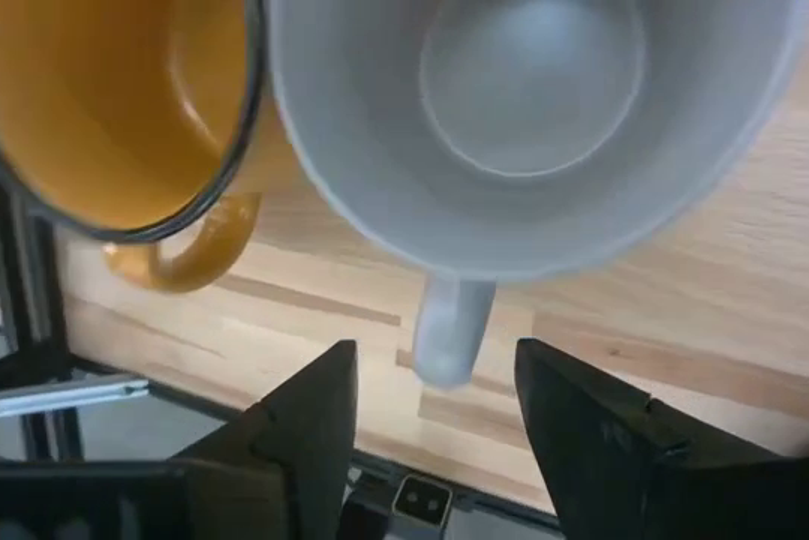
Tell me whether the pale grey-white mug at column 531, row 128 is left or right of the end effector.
right
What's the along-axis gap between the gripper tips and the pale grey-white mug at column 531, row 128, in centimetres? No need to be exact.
8 centimetres
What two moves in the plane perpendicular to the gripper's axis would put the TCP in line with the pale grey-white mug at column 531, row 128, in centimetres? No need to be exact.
right 4 centimetres, then up 4 centimetres
